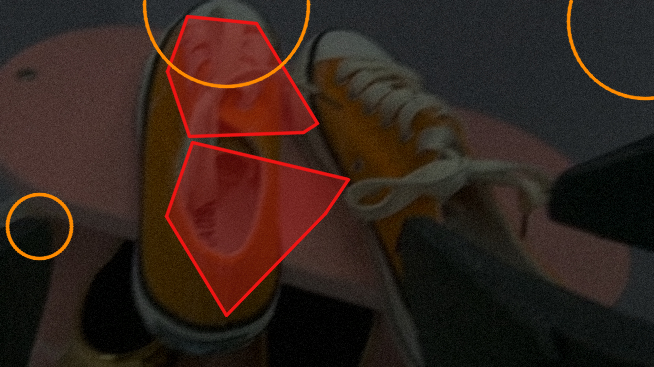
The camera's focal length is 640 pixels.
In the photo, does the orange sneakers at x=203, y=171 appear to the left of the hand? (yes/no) yes
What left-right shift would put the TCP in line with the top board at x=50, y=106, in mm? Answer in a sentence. The horizontal offset in the image from the tool tip to the top board at x=50, y=106 is 112 millimeters left.
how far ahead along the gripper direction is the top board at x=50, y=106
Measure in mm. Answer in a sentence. In the pointing direction, the distance still to close between the jaws and the top board at x=50, y=106 is 180 millimeters.
